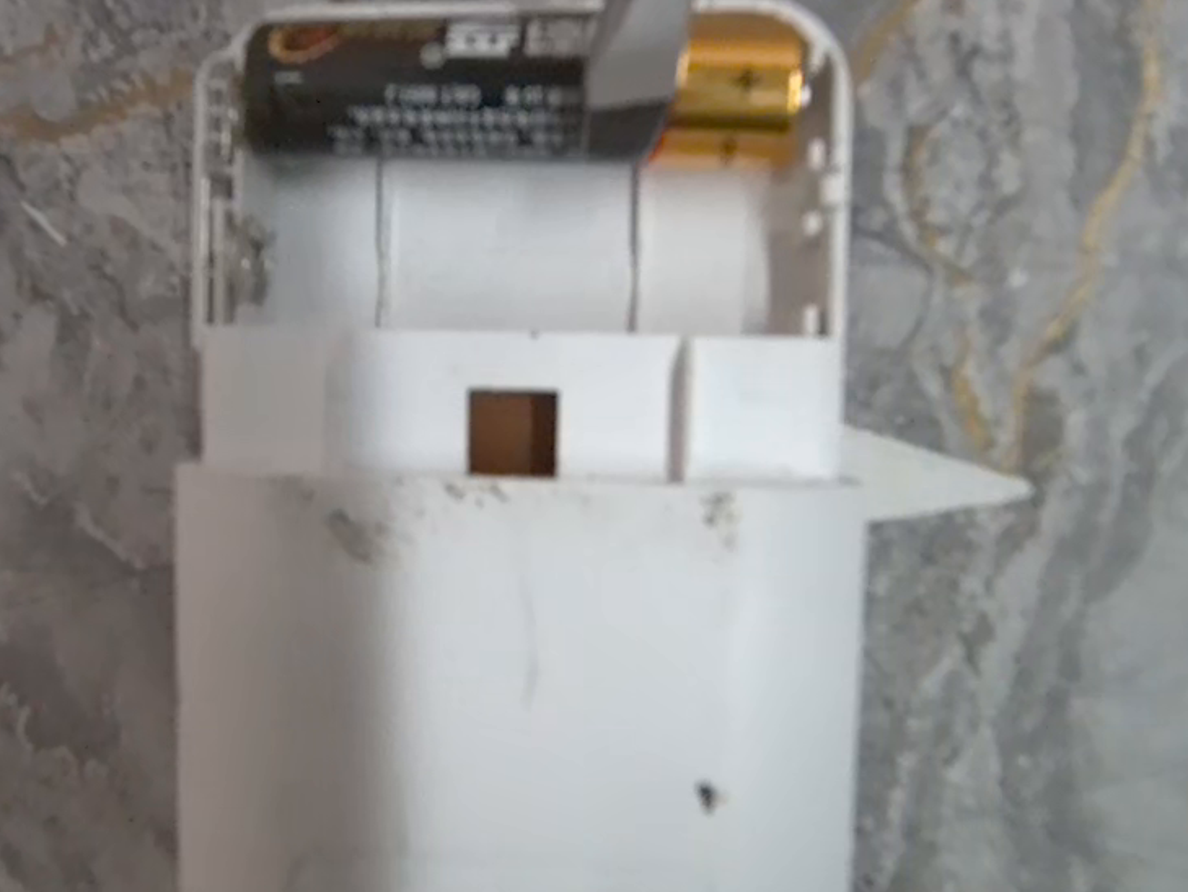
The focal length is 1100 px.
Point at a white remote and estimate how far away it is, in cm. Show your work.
Location: (509, 780)
Opposite edges: (176, 688), (859, 688)
Apparent size = 859 − 176 = 683 px
Physical size ≈ 5.5 cm
Distance from the camera = focal length × physical size ÷ apparent size = 1100 × 5.5 ÷ 683 = 8.9 cm
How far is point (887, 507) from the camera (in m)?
0.09
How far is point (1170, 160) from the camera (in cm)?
8.7
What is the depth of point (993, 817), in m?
0.09
